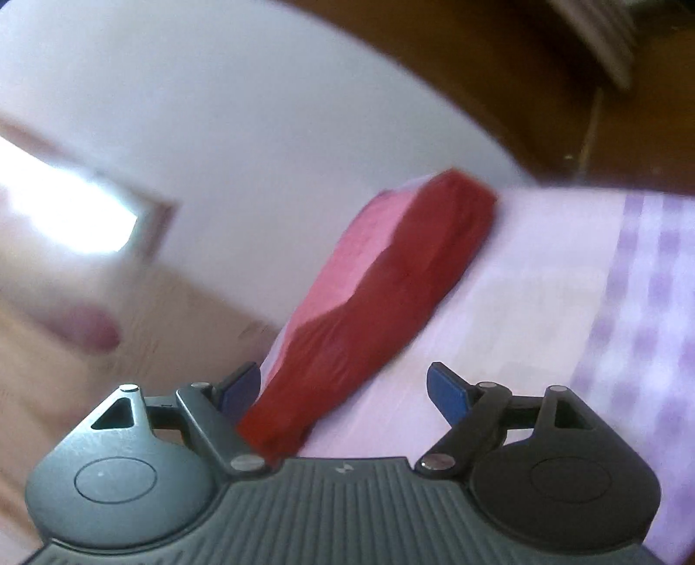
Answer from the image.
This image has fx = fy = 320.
Measure how far the surface at column 119, row 168 and the surface at column 309, row 207 are from each other.
1) 17 cm
2) 75 cm
3) 36 cm
4) 8 cm
3) 36 cm
What's the camera's distance to the surface at column 119, row 168?
1) 83 cm
2) 13 cm
3) 24 cm
4) 45 cm
4) 45 cm
Going by depth from the camera, is the surface at column 395, row 535 the nearer one relative to the surface at column 309, row 207?
1) Yes
2) No
1) Yes
I want to know how far the surface at column 203, row 139 is from the camera.
1) 10 cm
2) 48 cm
3) 104 cm
4) 22 cm
2) 48 cm
Can you tell how far the surface at column 447, row 40 is from the camera?
1) 49 cm
2) 92 cm
1) 49 cm
How far back from the lens is the surface at column 277, row 251?
1) 24 cm
2) 56 cm
3) 37 cm
2) 56 cm
